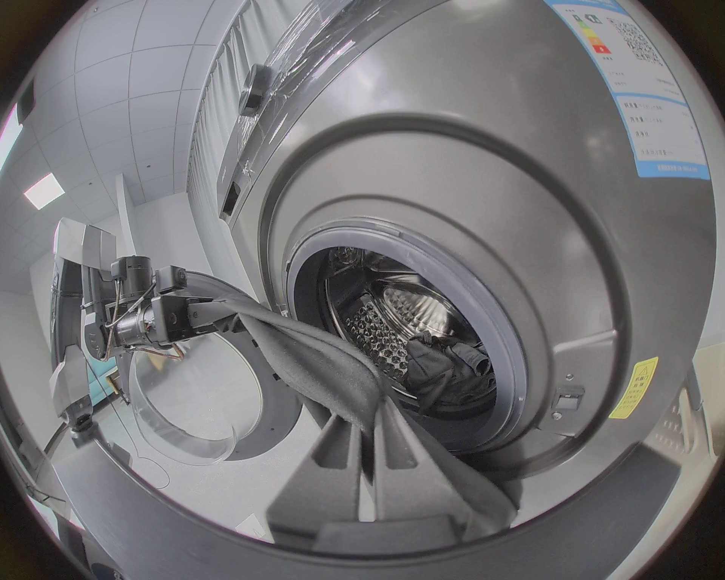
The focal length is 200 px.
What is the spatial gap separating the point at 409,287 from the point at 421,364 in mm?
231

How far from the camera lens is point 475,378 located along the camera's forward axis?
0.279 meters

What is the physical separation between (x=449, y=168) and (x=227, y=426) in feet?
1.770

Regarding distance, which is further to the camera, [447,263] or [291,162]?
[291,162]

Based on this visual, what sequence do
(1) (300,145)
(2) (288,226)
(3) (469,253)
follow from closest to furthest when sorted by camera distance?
(3) (469,253)
(1) (300,145)
(2) (288,226)

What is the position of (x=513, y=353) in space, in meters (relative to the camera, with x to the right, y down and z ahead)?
(0.099, 0.042, 0.107)

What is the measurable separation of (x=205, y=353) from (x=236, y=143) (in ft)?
1.133

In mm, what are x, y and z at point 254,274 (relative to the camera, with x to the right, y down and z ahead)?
(-213, -30, 355)

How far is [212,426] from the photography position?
302 mm

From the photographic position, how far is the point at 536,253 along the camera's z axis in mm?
82

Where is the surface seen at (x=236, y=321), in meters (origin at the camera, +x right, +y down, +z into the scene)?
(-0.143, 0.037, 0.196)

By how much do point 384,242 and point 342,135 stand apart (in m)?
0.085

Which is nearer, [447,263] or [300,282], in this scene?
[447,263]

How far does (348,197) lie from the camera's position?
0.492ft

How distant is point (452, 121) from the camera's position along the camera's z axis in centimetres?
7.5

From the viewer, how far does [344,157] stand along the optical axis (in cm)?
13.0

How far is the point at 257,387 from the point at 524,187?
1.471ft

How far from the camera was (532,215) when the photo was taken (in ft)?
0.247

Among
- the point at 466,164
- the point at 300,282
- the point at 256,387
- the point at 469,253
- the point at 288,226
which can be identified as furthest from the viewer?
the point at 256,387

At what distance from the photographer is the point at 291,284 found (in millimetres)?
264

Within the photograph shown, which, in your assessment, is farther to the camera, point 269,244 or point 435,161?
point 269,244

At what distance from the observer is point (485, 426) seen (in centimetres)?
14.5

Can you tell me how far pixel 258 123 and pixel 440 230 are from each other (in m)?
0.211
